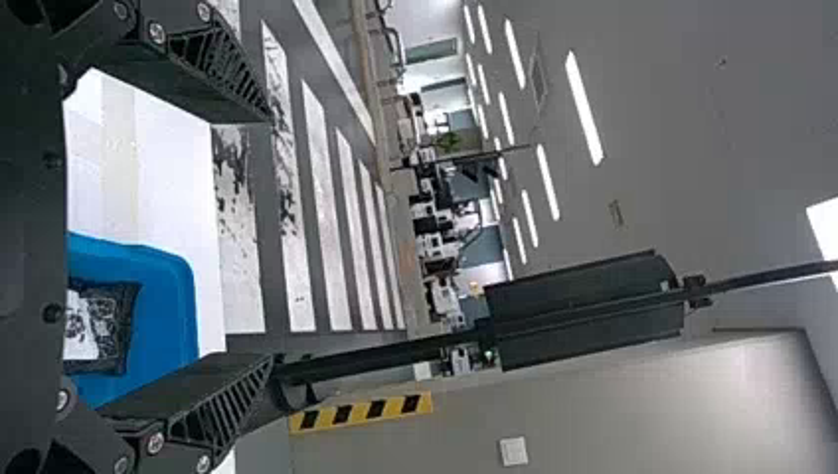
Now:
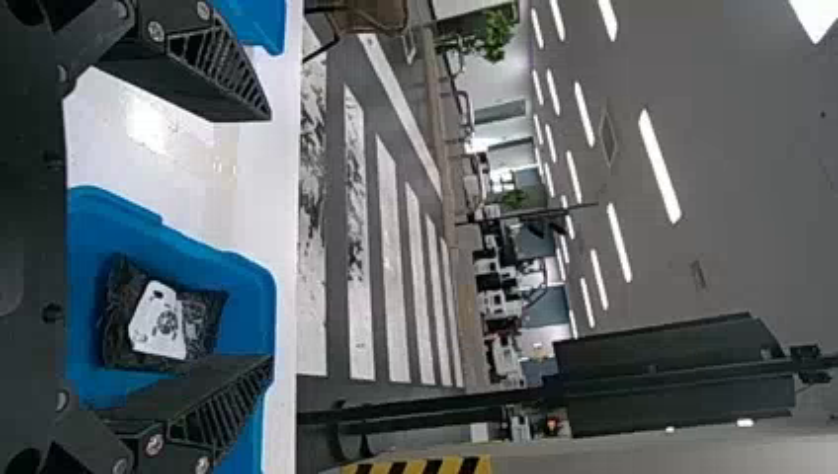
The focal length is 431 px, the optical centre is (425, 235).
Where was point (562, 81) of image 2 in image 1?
[493, 19]
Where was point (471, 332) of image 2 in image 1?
[410, 275]
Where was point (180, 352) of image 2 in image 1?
[92, 352]
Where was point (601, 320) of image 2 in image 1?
[532, 258]
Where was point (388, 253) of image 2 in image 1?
[322, 204]
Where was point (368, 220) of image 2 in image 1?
[298, 171]
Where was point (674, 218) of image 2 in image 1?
[597, 159]
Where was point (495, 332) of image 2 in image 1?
[433, 274]
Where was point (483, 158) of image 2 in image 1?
[416, 100]
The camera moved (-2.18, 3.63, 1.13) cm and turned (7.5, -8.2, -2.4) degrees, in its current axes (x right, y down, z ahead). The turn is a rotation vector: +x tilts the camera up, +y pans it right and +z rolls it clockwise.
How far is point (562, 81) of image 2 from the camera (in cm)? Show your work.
Same point in image 1: (493, 19)
Lens distortion: small
Corrected for the turn = (493, 19) rotated by (-7.5, 8.2, 2.4) degrees = (560, 84)
Disparity in y = 84 − 81 = 3 px, too small to triangulate
Depth ≈ 694.3 cm
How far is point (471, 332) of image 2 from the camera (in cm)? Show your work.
Same point in image 1: (410, 275)
Lens distortion: small
Corrected for the turn = (410, 275) rotated by (-7.5, 8.2, 2.4) degrees = (469, 334)
Disparity in x = 469 − 471 = -2 px, too small to triangulate
Depth ≈ 745.8 cm
